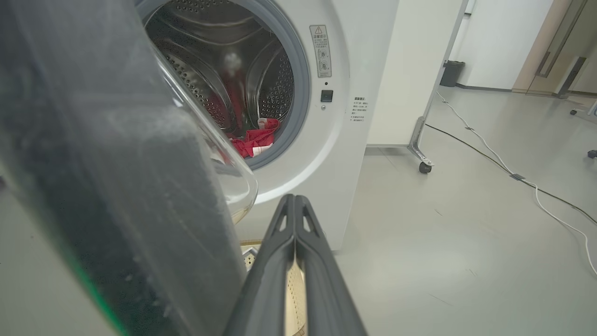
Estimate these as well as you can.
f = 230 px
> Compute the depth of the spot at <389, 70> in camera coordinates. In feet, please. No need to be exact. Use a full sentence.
In this image, the depth of the spot at <389, 70> is roughly 3 ft.
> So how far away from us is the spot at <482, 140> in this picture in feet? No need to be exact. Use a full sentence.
Measured from the camera, the spot at <482, 140> is 5 ft away.
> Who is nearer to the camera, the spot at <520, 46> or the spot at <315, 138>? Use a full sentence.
Between the spot at <520, 46> and the spot at <315, 138>, the one closer to the camera is the spot at <315, 138>.
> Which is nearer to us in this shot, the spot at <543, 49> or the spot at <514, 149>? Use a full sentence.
Of the spot at <514, 149> and the spot at <543, 49>, the one nearer the lens is the spot at <514, 149>.
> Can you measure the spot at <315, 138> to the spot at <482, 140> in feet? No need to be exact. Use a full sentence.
Going straight from the spot at <315, 138> to the spot at <482, 140> covers 6 ft.
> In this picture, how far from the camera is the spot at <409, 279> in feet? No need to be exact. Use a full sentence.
The spot at <409, 279> has a depth from the camera of 2 ft.
